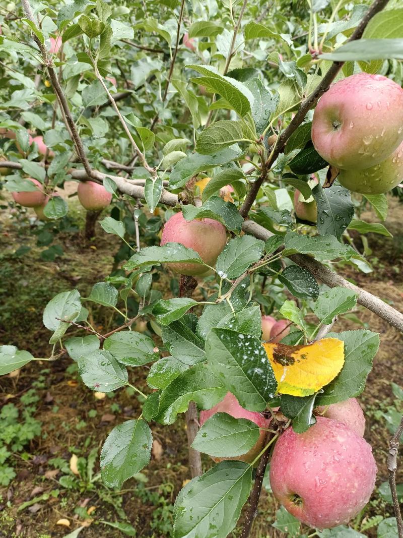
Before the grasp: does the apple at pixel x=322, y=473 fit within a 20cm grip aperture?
Yes.
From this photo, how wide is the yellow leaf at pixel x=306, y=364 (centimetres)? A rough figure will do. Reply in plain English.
I'd put it at 4cm.
